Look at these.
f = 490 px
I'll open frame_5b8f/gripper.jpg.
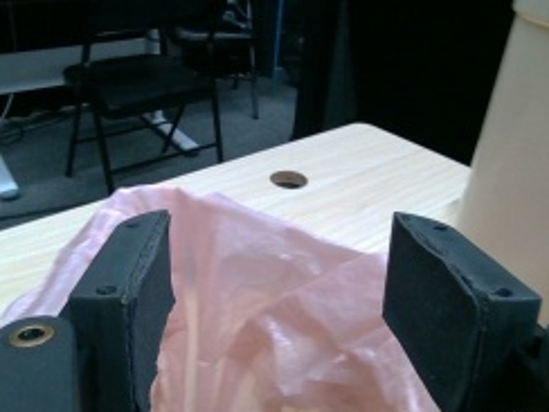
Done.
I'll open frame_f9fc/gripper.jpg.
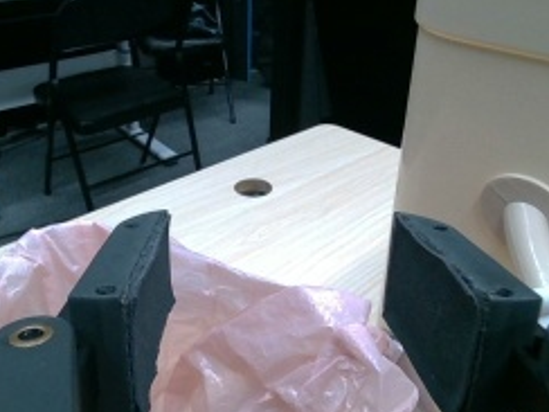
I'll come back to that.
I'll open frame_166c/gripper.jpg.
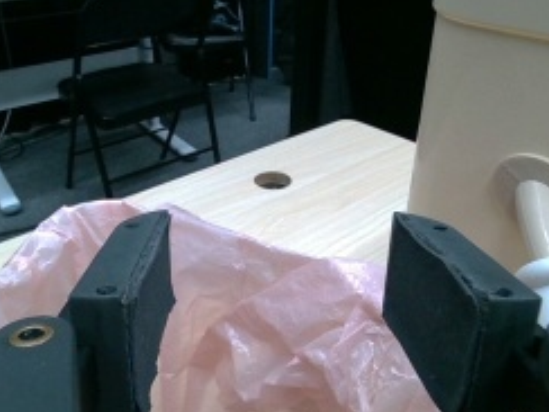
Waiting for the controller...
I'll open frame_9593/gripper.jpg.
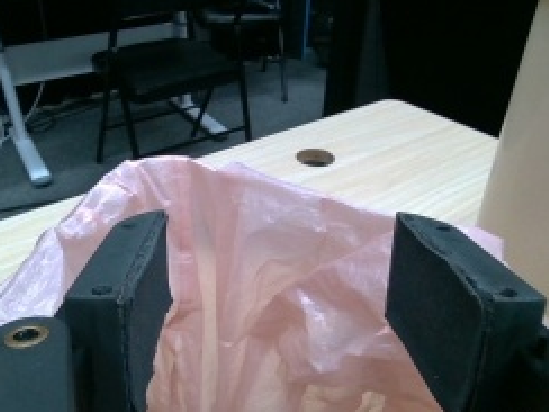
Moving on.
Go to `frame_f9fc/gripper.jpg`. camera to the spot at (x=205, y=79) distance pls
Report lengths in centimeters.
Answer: Estimated at 280.8 centimeters.
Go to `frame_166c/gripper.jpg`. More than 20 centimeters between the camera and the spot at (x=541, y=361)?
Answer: no
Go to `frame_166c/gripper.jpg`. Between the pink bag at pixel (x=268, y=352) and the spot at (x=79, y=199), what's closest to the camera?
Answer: Closer: the pink bag at pixel (x=268, y=352)
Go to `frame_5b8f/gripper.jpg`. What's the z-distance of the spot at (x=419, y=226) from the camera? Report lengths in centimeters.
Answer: About 11.1 centimeters from the camera.
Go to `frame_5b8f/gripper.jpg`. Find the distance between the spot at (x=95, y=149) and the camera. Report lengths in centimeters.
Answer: It's 206.0 centimeters away.
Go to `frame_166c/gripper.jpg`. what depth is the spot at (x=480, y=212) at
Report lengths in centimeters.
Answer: Roughly 20.7 centimeters from the viewpoint.
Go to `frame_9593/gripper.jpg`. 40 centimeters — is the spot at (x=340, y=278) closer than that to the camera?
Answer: yes
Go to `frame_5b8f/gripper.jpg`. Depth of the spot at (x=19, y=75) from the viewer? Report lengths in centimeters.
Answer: Roughly 186.1 centimeters from the viewpoint.
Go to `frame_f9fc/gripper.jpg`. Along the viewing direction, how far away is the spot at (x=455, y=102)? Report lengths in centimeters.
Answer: Estimated at 19.8 centimeters.
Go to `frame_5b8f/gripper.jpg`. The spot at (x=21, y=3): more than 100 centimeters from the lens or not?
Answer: yes
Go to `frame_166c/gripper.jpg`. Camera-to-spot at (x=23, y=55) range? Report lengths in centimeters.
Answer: Around 190.4 centimeters.
